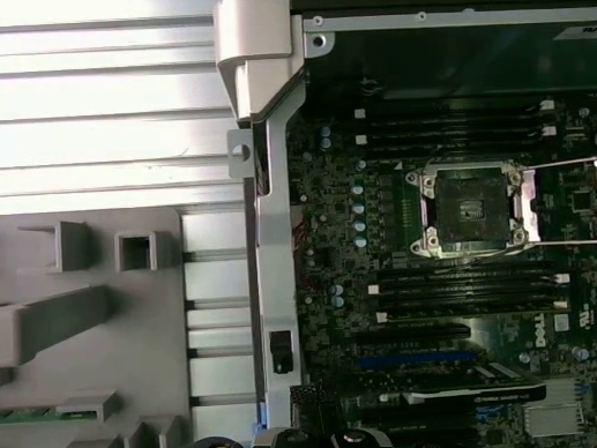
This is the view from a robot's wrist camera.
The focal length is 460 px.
- When you look at this picture and think about how far things are from the camera, which would you say is nearer, pixel (x=286, y=432) or pixel (x=260, y=411)?
[A] pixel (x=286, y=432)
[B] pixel (x=260, y=411)
- A
- what is distance of pixel (x=297, y=418) to the camera
[A] 29.5 cm
[B] 63.5 cm
[C] 13.8 cm
[D] 6.4 cm
- C
- How far away from the viewer does pixel (x=479, y=90) sit?
[A] 64.9 cm
[B] 20.1 cm
[C] 11.2 cm
[D] 36.1 cm
- D
- What distance is there between pixel (x=162, y=346) and pixel (x=286, y=432)?
[A] 28.2 cm
[B] 7.6 cm
[C] 18.2 cm
[D] 11.8 cm
- A
- is pixel (x=579, y=25) closer than 10 cm to the camera
[A] No
[B] Yes
- A
- How far does pixel (x=162, y=346) lie from the point of view of this shot?
[A] 60.9 cm
[B] 37.0 cm
[C] 22.4 cm
- B
- How far away from the viewer does pixel (x=506, y=210) sit?
[A] 36.7 cm
[B] 61.8 cm
- A
